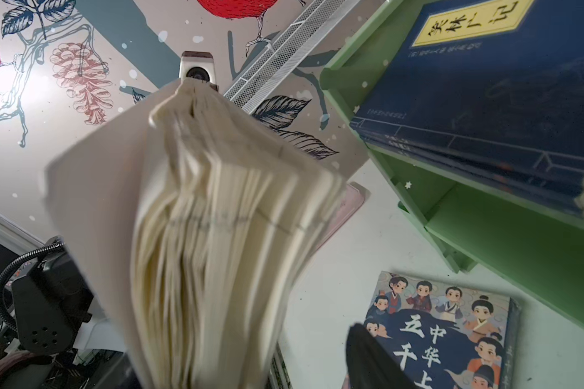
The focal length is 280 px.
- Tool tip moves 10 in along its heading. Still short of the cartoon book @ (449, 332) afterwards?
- No.
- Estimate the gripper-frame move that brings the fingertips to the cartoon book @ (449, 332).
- Right 9.9 in; down 9.5 in; forward 6.8 in.
